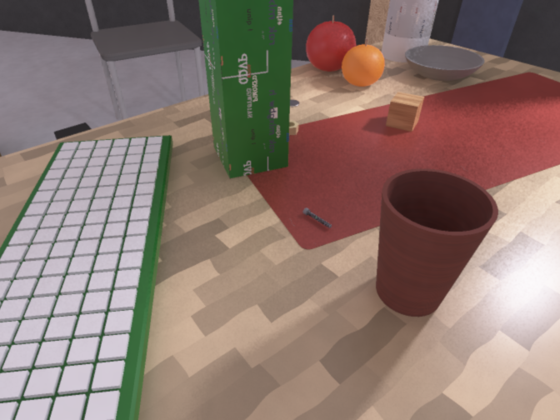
> The surface at (365, 348) and the block located at (404, 111): which of them is farther from the lens?
[A] the block located at (404, 111)
[B] the surface at (365, 348)
[A] the block located at (404, 111)
> Looking at this photo, what's the depth of the cup located at (424, 251)?
[A] 243 millimetres
[B] 119 millimetres
[C] 58 millimetres
[D] 29 millimetres
[A] 243 millimetres
> Is the surface at (192, 274) less than 200 millimetres from the camera?
[A] No
[B] Yes
[A] No
> If I'm looking through this camera, how far away is the keyboard located at (63, 296)?
[A] 133 millimetres
[B] 585 millimetres
[C] 279 millimetres
[D] 63 millimetres
[C] 279 millimetres
> Depth of the surface at (252, 117) from the viewer?
[A] 558 millimetres
[B] 389 millimetres
[B] 389 millimetres
> Looking at this photo, is the bowl located at (443, 61) or the surface at (422, 306) farther from where the picture was taken?
[A] the bowl located at (443, 61)
[B] the surface at (422, 306)
[A] the bowl located at (443, 61)
> Please compute the straight-line distance between the bowl located at (443, 61) and the cup located at (424, 251).
[A] 548 millimetres
[B] 907 millimetres
[A] 548 millimetres
> How do the surface at (479, 47) and the surface at (422, 261) compare, which is closer to the camera?
[A] the surface at (479, 47)
[B] the surface at (422, 261)
[B] the surface at (422, 261)
